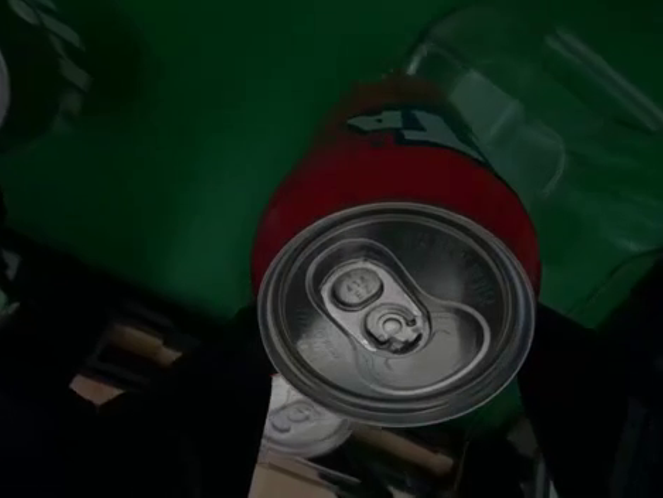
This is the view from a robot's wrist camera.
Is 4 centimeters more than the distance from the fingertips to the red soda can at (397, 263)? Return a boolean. True
